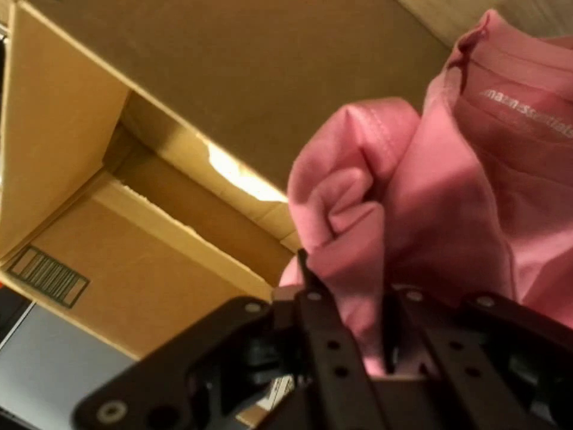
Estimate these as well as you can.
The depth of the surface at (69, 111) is 316 mm.
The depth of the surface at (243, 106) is 219 mm.
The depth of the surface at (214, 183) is 615 mm.
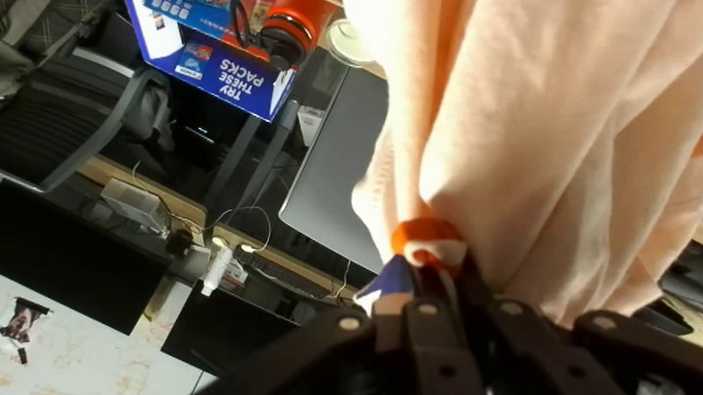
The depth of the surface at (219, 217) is 2417 mm.
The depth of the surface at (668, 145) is 196 mm.
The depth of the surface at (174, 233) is 2630 mm.
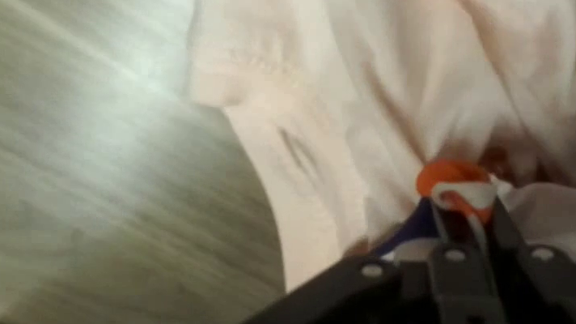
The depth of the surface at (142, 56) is 232 mm.
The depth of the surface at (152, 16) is 224 mm.
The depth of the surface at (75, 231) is 273 mm.
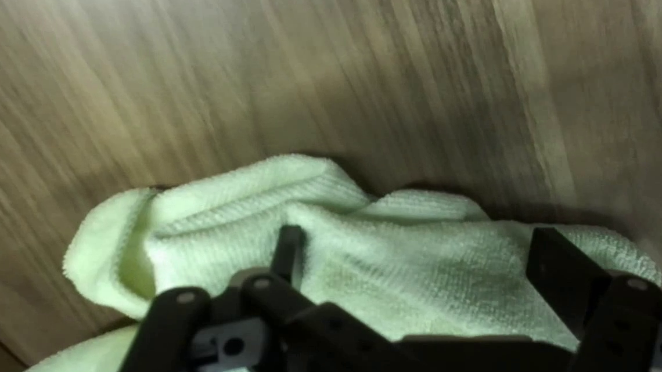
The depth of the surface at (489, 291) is 156 mm.
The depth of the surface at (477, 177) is 184 mm.
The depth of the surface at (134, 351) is 90 mm.
